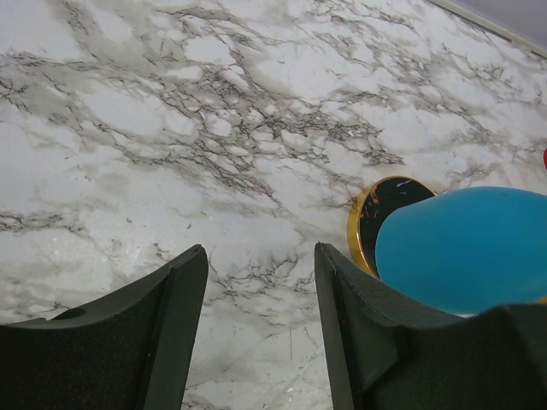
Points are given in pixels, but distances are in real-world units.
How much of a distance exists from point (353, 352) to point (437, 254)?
0.14 m

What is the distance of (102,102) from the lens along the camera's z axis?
0.33 metres

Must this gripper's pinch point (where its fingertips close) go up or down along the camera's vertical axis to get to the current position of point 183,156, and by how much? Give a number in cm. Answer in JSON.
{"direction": "up", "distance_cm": 7.3}

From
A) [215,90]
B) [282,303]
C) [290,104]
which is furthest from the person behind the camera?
[290,104]

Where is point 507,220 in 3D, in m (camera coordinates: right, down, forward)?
(0.124, 0.006, 0.178)

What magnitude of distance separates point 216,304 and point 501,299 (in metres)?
0.23

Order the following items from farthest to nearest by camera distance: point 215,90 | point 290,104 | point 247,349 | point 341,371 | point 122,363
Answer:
point 290,104, point 215,90, point 247,349, point 341,371, point 122,363

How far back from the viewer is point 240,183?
362 mm

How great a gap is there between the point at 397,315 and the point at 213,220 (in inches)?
11.23

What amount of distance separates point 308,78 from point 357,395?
0.41m

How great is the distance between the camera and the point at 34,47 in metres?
0.32

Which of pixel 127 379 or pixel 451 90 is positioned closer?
pixel 127 379

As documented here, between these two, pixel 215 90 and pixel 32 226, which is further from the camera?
pixel 215 90

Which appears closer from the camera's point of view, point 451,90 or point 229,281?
point 229,281

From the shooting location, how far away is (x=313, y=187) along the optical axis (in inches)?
15.54

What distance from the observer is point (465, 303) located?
19.2 cm

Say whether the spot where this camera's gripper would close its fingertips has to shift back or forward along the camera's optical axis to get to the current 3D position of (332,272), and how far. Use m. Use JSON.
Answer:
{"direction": "back", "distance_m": 0.042}

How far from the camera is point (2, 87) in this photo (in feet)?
0.98

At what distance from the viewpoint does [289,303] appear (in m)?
0.35

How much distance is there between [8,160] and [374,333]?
343 mm

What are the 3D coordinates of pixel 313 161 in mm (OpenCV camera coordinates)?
(44, -58, 404)

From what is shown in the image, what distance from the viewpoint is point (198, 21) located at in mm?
392

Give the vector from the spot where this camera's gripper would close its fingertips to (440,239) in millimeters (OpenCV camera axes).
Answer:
(105, -1, 50)

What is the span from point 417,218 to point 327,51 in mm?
327

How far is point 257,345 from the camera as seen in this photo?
0.33m

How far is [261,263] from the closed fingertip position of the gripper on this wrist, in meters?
0.20

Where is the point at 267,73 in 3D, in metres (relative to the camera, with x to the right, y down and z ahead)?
(-0.011, -0.167, 0.411)
